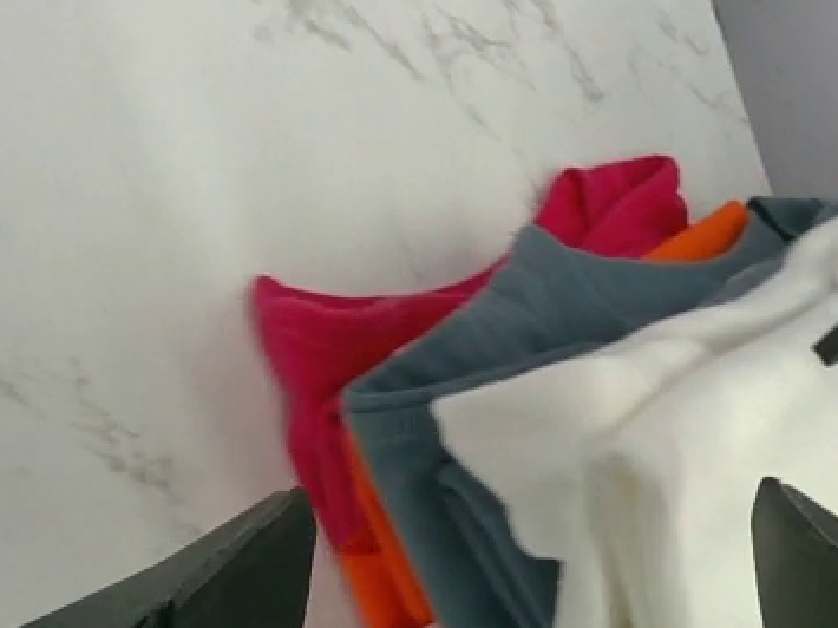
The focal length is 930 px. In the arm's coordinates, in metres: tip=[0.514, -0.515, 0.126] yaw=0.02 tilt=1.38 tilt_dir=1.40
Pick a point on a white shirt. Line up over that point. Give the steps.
White shirt: pixel (716, 492)
Where the gripper would land: (225, 608)
Offset right in the image: about 0.049 m
Offset up in the image: about 0.015 m
Image right, in the arm's axes = (cos(yaw), sin(yaw)) = (cos(0.02), sin(0.02)) = (1.000, 0.020)
Image up, in the arm's axes = (-sin(yaw), cos(yaw)) = (-0.020, 1.000)
Move = offset right * image right + offset up * image up = 0.049 * (1.000, 0.020) + 0.015 * (-0.020, 1.000) = (0.049, 0.016) m
Goal = tip + move = (0.514, -0.515) + (0.049, 0.016) = (0.563, -0.499) m
Length of the move = sqrt(0.049^2 + 0.016^2) = 0.052 m
Lined up before moving (within 0.02 m)? 0.052 >= 0.02, so no
